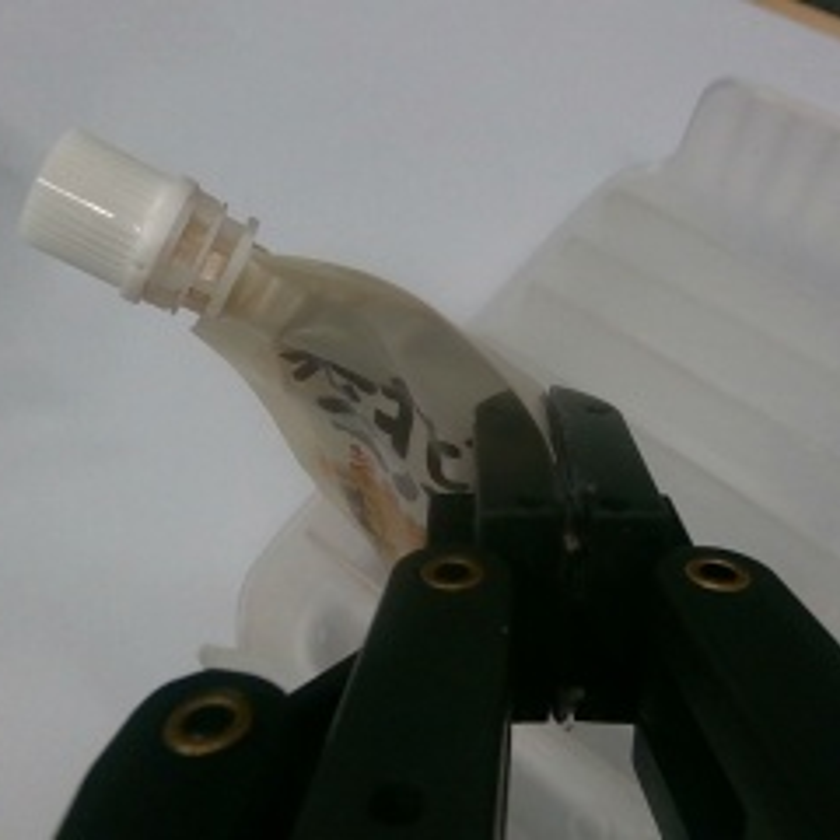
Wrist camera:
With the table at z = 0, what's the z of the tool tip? approx. 6.2 inches
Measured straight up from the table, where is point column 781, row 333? approx. 2.1 inches
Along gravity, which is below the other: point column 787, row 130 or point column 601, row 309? point column 601, row 309
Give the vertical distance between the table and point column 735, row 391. approx. 2.2 inches
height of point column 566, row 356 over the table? approx. 2.3 inches
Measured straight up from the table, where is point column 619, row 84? approx. 0.0 inches
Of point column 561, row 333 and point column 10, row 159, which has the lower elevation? point column 10, row 159
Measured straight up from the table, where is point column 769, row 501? approx. 2.0 inches
